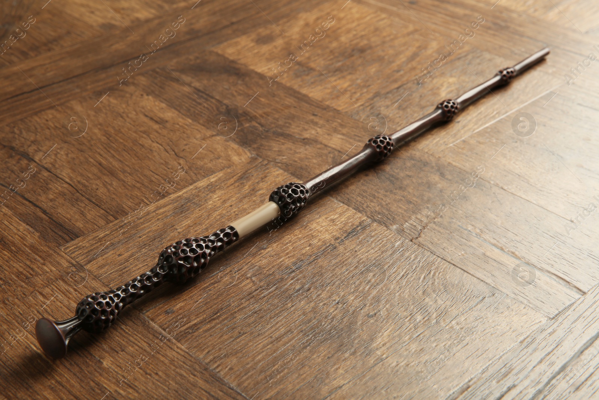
Q1. How wide is the cream colored wand section, for grasping purposes?
A1. 0.009 m

Q2. Tell me the distance from the viewpoint to the cream colored wand section.
A2. 0.421 m

Q3. How long is the wand end cap from one end to the other?
A3. 0.020 m

Q4. Find the depth of the wand end cap.
A4. 0.359 m

